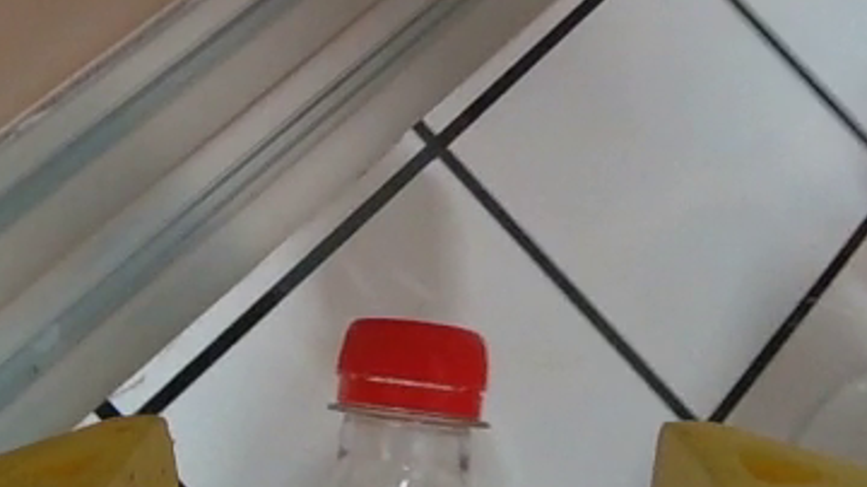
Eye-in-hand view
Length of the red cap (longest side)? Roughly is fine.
The length of the red cap is about 3 cm.
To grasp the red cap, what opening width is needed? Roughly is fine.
The red cap is approximately 2 cm in width.
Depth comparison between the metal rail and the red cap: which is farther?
Of the metal rail and the red cap, the one with the larger depth is the metal rail.
